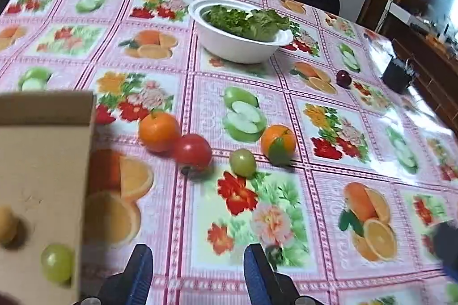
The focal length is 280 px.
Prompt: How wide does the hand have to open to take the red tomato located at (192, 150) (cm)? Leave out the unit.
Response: 3.0

